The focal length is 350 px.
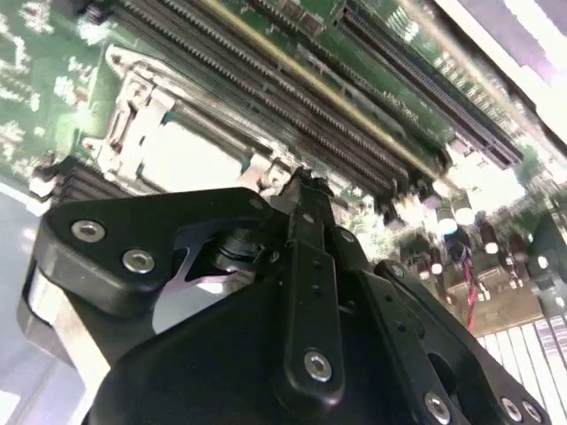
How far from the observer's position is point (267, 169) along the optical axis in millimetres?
163

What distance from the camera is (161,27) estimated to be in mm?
127

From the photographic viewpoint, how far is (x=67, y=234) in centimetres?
6.8

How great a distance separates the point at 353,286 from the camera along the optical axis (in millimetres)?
98

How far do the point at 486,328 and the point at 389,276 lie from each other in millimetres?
103

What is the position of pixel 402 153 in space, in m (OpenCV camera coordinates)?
(0.050, -0.024, 0.145)

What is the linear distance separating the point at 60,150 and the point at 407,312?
0.608 ft

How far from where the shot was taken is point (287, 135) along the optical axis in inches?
5.99

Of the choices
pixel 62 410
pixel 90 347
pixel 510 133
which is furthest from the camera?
pixel 62 410

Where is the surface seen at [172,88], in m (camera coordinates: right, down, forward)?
(-0.044, -0.050, 0.142)

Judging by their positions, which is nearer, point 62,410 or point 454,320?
point 454,320

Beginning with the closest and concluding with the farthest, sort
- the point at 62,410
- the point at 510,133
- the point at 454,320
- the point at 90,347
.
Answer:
1. the point at 90,347
2. the point at 454,320
3. the point at 510,133
4. the point at 62,410

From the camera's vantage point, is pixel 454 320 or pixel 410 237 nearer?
pixel 454 320

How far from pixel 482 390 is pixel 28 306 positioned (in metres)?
0.103

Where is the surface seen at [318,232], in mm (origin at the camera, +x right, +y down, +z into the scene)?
(12, 7, 115)

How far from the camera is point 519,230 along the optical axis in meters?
0.169

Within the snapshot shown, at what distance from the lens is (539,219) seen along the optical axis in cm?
16.3

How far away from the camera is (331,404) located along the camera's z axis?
0.059 m

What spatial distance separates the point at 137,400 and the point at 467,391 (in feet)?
0.245

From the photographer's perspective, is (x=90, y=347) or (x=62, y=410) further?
(x=62, y=410)

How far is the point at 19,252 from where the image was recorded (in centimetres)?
19.3

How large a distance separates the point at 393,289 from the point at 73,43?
0.495 ft

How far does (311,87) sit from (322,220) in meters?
0.051
